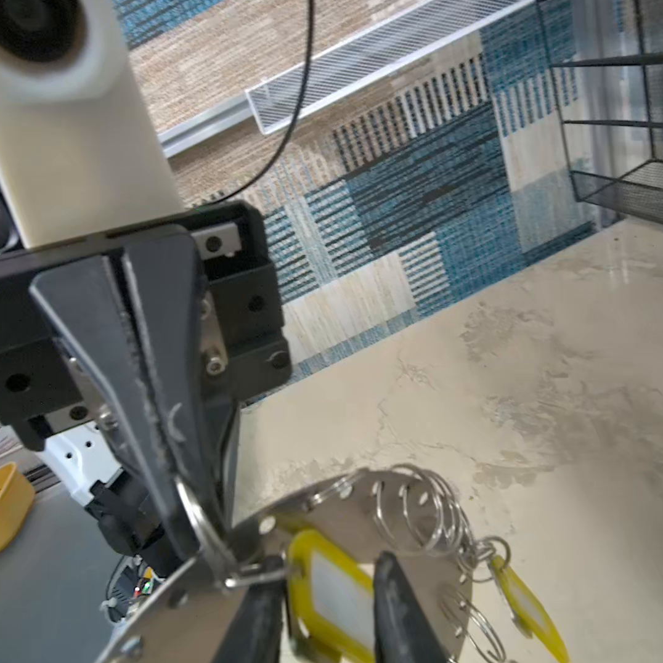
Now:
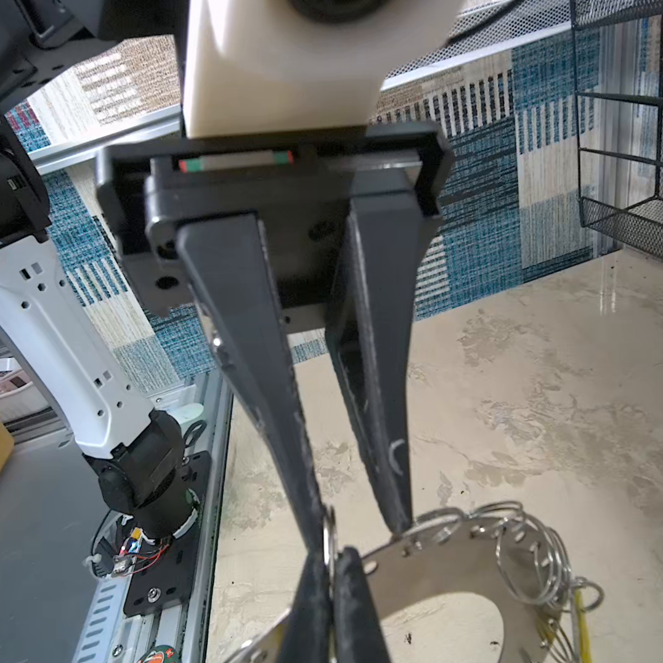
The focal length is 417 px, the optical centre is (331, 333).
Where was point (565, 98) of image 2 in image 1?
[543, 72]
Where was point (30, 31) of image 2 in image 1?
moved
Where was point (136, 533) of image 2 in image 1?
[148, 573]
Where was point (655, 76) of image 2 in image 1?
[634, 34]
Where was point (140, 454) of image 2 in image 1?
[130, 496]
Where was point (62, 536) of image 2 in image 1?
[79, 583]
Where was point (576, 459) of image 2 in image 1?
[590, 450]
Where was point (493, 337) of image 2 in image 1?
[496, 329]
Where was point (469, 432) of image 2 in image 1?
[475, 433]
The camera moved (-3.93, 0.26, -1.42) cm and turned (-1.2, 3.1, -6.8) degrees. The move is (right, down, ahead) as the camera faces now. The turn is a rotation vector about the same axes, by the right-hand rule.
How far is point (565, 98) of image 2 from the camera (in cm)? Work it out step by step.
Match in image 1: (543, 72)
Lens distortion: small, but non-square pixels can throw off triangulation
Depth by eye ~ 65.6 cm
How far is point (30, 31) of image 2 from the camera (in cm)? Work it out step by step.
Match in image 1: it moved, so can't triangulate
Depth by eye ~ 17.3 cm
